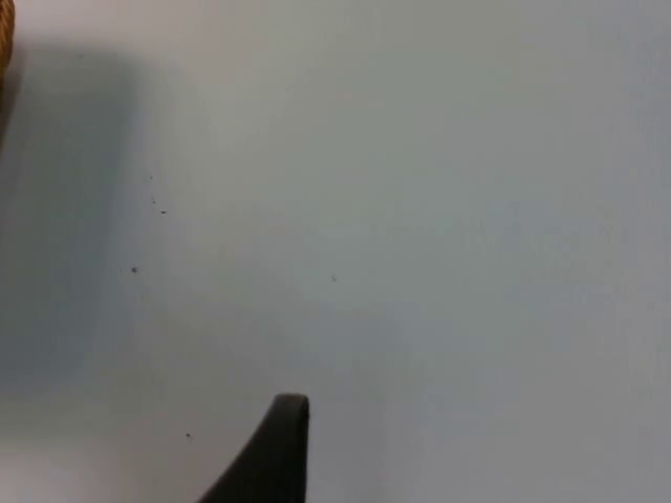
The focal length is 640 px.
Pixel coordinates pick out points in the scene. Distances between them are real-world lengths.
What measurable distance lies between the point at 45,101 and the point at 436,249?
30.5cm

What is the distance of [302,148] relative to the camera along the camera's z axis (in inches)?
18.83

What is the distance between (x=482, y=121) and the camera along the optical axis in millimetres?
506

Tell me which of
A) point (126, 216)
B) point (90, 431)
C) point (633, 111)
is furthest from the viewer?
point (633, 111)

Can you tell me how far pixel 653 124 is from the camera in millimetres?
521

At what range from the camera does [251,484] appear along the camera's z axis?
0.276ft

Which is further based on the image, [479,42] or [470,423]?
[479,42]

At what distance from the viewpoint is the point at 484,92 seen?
51.8 cm

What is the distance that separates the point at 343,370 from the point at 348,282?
6.2 centimetres

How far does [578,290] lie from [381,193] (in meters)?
0.155

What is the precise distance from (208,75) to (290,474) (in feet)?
1.501

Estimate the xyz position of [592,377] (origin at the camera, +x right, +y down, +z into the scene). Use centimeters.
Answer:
(16.9, 7.1, 42.2)

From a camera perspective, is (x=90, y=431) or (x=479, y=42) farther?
(x=479, y=42)

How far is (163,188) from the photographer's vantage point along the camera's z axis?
45.2 cm

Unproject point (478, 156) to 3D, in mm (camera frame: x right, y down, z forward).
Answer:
(110, -87, 491)

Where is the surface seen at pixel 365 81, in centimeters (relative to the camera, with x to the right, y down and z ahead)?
(2.4, -15.1, 51.2)

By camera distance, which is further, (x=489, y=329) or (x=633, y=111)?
(x=633, y=111)

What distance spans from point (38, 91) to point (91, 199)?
103mm

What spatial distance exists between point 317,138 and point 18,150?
0.212 meters

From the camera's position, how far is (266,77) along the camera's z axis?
504mm

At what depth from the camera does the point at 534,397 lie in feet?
1.354

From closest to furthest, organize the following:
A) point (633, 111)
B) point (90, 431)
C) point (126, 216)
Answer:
point (90, 431), point (126, 216), point (633, 111)

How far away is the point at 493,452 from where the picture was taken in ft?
1.297
